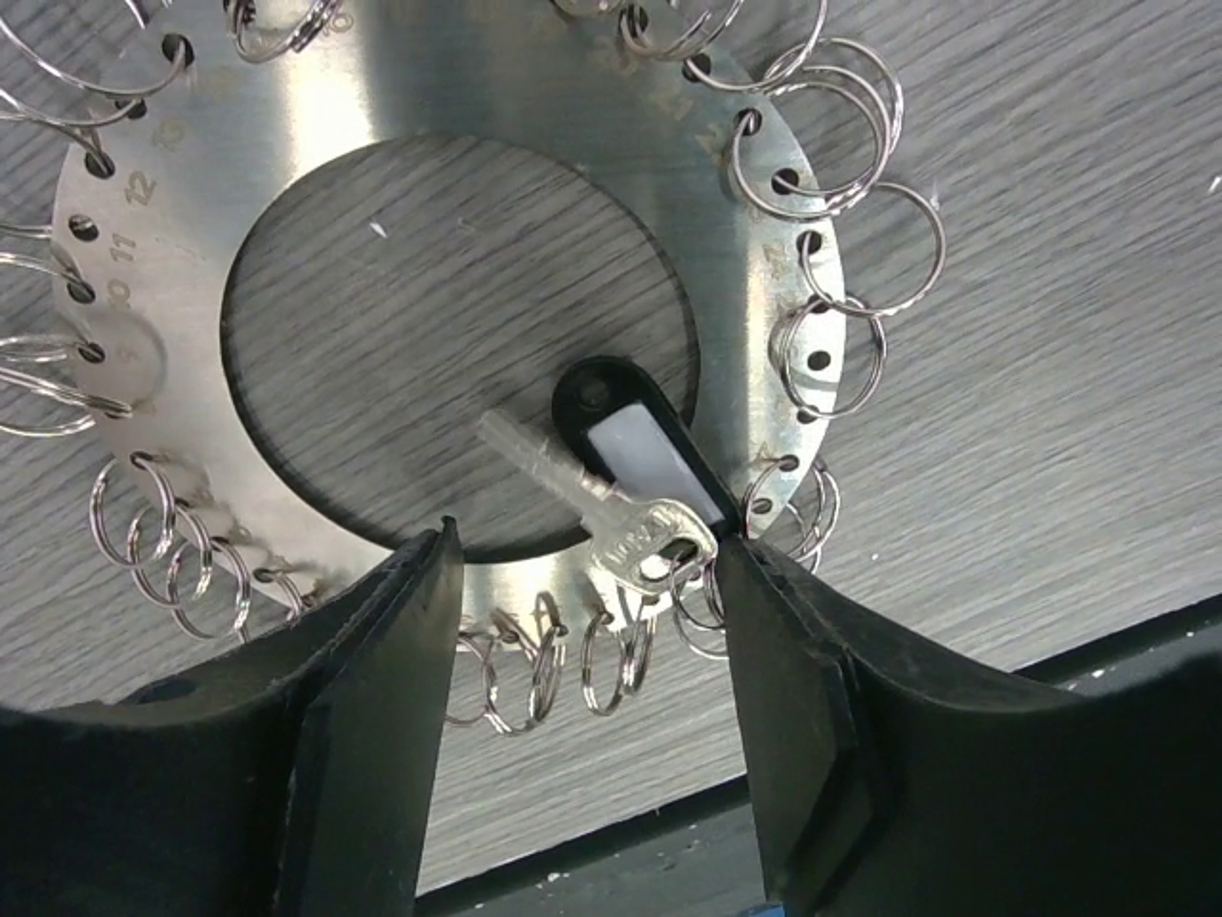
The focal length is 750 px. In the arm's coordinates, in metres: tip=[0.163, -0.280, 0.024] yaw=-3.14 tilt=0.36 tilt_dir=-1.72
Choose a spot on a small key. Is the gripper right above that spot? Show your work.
Small key: pixel (652, 543)
Going straight down, the gripper lands at: (595, 545)
Offset right in the picture ≈ 0.011 m
Offset up in the picture ≈ 0.002 m
Picture right, in the arm's axes = (cos(yaw), sin(yaw)) = (cos(-3.14), sin(-3.14)) = (-1.000, -0.002)
Picture up, in the arm's axes = (-sin(yaw), cos(yaw)) = (0.002, -1.000)
Move = offset right * picture right + offset up * picture up = 0.011 * (-1.000, -0.002) + 0.002 * (0.002, -1.000) = (-0.011, -0.002) m
New position = tip + move = (0.163, -0.280) + (-0.011, -0.002) = (0.152, -0.282) m
Length of the move = sqrt((-0.011)^2 + (-0.002)^2) = 0.011 m
Lined up (within 0.02 m)? 0.011 < 0.02, so yes
